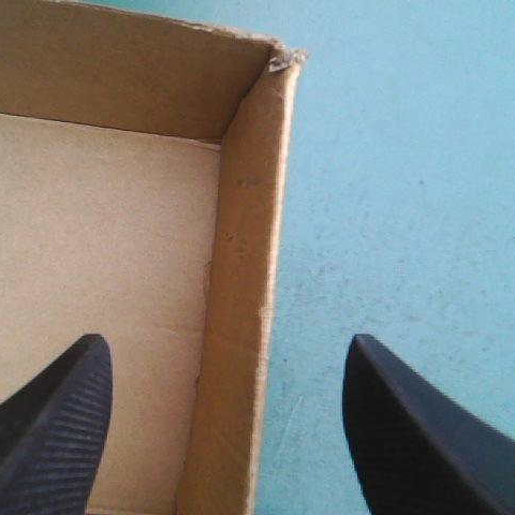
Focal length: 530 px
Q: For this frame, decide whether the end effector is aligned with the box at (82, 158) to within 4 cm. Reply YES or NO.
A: NO.
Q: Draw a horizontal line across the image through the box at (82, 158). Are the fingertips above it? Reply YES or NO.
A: NO.
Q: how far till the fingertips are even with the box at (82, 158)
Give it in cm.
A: Around 15.1 cm.
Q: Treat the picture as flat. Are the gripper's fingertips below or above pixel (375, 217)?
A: Below.
